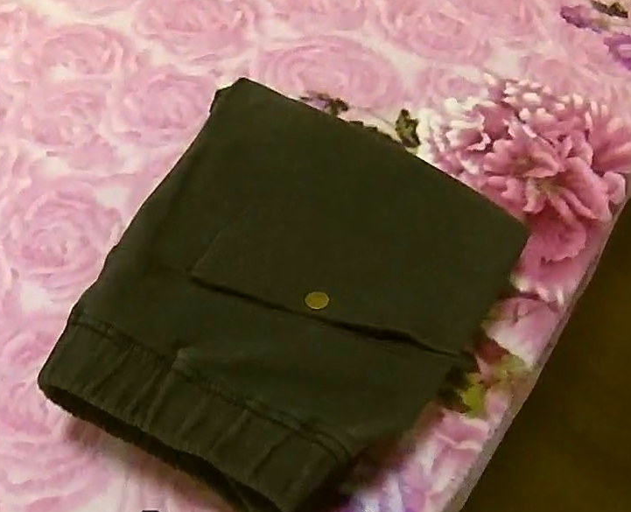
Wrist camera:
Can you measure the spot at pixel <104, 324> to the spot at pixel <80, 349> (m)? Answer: About 0.022m.
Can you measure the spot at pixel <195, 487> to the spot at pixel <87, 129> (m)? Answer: About 0.337m.
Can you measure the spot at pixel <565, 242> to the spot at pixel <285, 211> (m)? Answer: About 0.225m.
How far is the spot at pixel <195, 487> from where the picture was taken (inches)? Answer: About 14.9in.
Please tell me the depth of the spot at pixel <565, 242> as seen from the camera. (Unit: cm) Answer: About 50.0cm.
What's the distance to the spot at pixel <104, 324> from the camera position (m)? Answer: About 0.382m.
